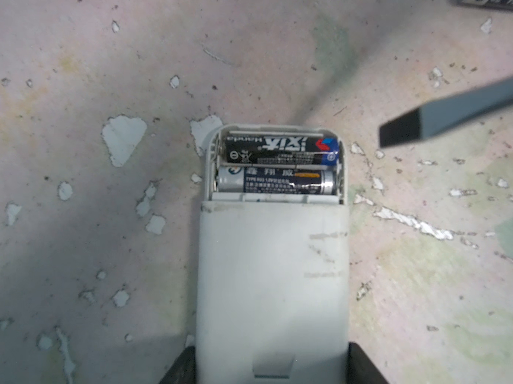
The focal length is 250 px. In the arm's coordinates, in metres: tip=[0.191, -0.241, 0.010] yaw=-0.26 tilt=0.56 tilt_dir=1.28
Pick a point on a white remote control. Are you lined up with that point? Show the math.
White remote control: at (272, 276)
Where the gripper would land: (267, 356)
Gap right in the image ~ 0.001 m
Gap up in the image ~ 0.029 m
Image right, in the arm's axes = (cos(yaw), sin(yaw)) = (cos(-0.26), sin(-0.26)) = (0.966, -0.257)
Image up, in the arm's axes = (-sin(yaw), cos(yaw)) = (0.257, 0.966)
Move = gap right * image right + gap up * image up = 0.001 * (0.966, -0.257) + 0.029 * (0.257, 0.966) = (0.008, 0.028) m
New position = tip + move = (0.191, -0.241) + (0.008, 0.028) = (0.199, -0.213) m
Length of the move = sqrt(0.008**2 + 0.028**2) = 0.029 m
Lined up (within 0.02 m)? 0.029 >= 0.02, so no
